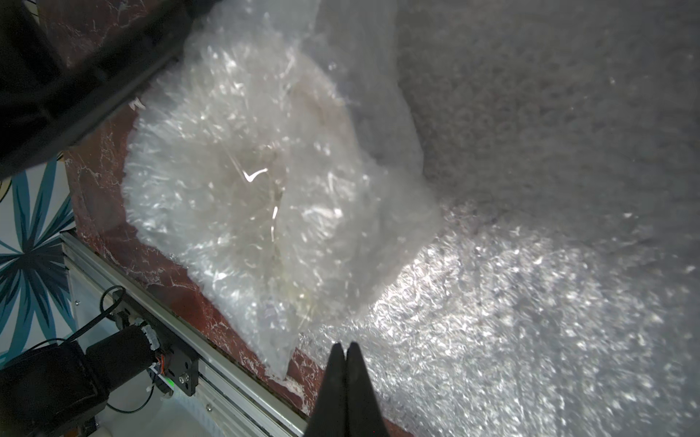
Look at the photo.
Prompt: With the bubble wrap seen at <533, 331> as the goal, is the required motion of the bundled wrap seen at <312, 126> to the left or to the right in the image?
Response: Right.

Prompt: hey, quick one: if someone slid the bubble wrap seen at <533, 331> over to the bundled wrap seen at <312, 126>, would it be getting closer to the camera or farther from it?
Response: Closer.

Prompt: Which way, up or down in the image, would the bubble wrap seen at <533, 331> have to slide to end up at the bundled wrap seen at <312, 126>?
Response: Up.

